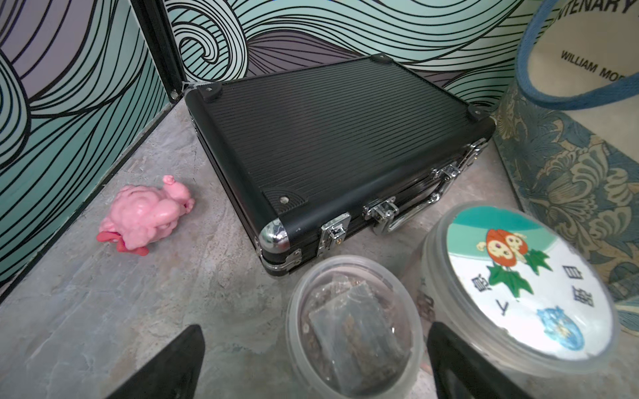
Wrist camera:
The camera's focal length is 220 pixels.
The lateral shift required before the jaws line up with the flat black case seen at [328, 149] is 1.2 cm right.
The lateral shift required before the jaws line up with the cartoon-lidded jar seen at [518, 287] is 9.4 cm right.
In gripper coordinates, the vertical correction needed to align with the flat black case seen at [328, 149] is 4.0 cm up.
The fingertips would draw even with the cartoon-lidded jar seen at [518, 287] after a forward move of 1.4 cm.
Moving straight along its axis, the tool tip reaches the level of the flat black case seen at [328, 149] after 12.8 cm.
